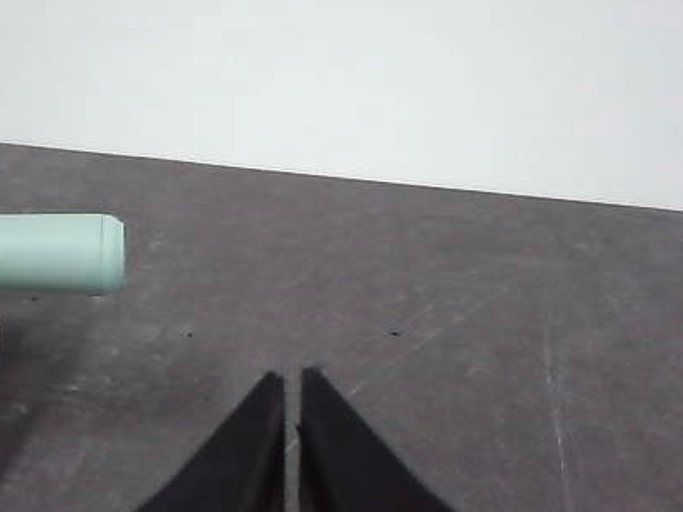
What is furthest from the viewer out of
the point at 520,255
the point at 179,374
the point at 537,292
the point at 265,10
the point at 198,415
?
the point at 265,10

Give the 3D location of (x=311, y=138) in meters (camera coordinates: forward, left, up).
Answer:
(0.737, 0.030, 0.115)

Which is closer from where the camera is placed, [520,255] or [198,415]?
[198,415]

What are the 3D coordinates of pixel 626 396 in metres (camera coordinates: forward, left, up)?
(0.455, -0.162, -0.080)

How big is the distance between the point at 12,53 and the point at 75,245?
1.646ft

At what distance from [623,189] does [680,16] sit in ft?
0.55

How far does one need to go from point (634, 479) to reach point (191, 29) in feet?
1.71

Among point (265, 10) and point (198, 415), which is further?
point (265, 10)

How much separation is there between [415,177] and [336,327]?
30.9 cm

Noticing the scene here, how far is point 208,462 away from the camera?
92 millimetres

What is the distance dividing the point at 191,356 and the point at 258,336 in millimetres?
47

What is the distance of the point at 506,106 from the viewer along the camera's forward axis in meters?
0.73

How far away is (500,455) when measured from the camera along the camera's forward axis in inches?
15.37

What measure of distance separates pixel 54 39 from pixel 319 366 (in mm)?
445

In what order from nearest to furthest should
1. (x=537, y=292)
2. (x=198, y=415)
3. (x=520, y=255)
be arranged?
1. (x=198, y=415)
2. (x=537, y=292)
3. (x=520, y=255)

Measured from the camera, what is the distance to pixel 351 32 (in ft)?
2.28

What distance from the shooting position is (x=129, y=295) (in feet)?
1.59

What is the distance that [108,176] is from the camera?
0.68 metres

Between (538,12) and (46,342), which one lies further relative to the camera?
(538,12)

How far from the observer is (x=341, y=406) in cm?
11.0

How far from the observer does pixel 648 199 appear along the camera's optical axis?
2.535 feet

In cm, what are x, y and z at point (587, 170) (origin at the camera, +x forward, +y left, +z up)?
(75.8, -23.9, 8.4)

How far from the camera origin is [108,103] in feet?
2.35
